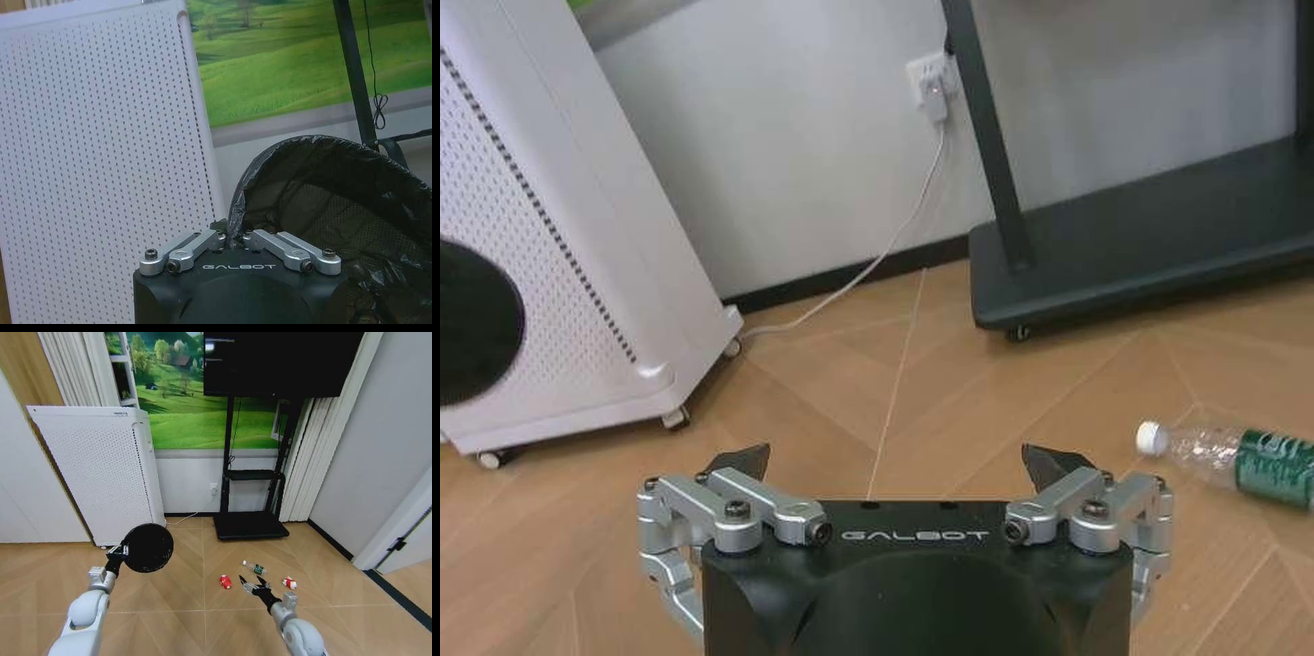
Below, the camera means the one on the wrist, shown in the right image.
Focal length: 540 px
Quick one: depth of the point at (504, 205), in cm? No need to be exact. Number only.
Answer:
79
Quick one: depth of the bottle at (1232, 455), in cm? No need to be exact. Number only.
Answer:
49
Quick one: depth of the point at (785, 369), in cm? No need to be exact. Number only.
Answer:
109
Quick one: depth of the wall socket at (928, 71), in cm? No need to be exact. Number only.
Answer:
107
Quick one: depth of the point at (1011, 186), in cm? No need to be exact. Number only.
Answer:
84
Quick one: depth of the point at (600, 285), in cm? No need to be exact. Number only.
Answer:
85
